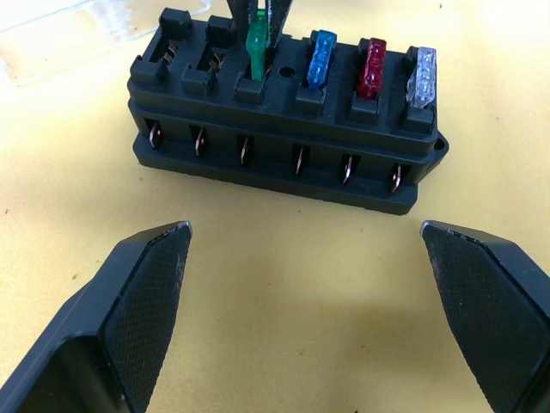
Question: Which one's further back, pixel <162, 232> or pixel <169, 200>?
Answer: pixel <169, 200>

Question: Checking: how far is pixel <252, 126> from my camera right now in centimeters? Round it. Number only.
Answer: 10

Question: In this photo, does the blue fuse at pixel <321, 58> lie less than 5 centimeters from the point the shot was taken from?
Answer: no

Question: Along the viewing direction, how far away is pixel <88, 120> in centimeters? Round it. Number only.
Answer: 13

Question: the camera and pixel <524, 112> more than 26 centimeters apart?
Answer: no

